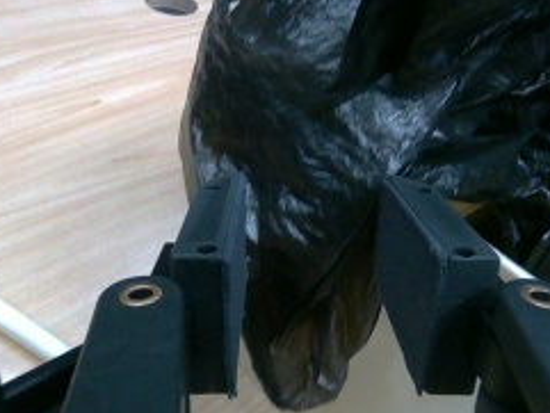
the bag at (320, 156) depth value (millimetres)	121
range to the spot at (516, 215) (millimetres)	163
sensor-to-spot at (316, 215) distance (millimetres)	117
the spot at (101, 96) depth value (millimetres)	345
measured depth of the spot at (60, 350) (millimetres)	208
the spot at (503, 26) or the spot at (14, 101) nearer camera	spot at (503, 26)
